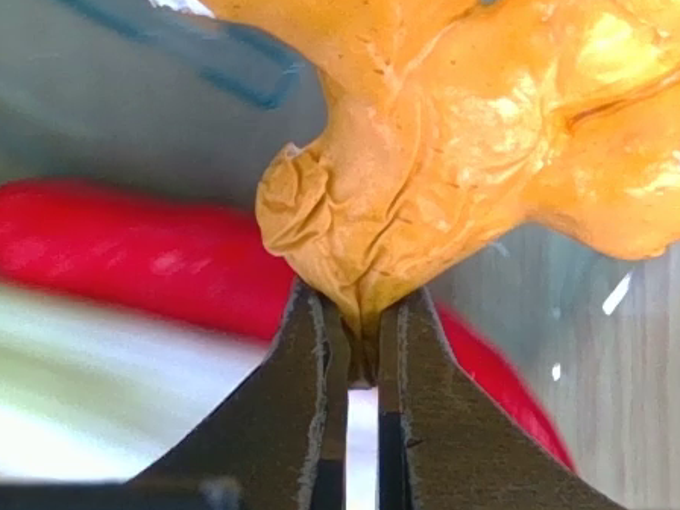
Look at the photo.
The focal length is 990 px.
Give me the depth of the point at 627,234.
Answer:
About 12.6cm
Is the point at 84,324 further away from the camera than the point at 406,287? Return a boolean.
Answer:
True
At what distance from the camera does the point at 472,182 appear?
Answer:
About 12.2cm
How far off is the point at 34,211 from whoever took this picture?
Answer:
About 21.9cm
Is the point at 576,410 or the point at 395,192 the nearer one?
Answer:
The point at 395,192
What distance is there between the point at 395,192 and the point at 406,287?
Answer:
About 1.4cm
